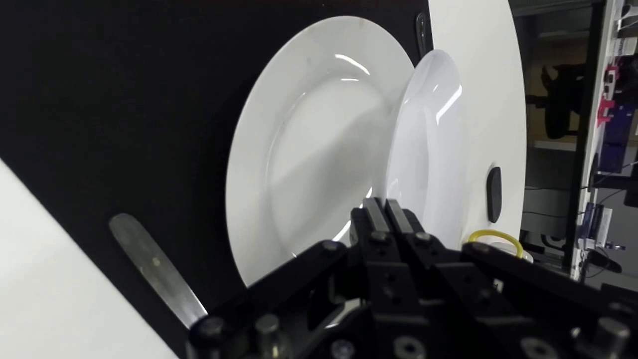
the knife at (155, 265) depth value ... 18.7 cm
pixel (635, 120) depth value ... 219.1 cm
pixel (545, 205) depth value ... 228.7 cm
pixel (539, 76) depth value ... 282.4 cm
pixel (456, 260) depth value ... 11.7 cm
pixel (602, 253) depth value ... 288.1 cm
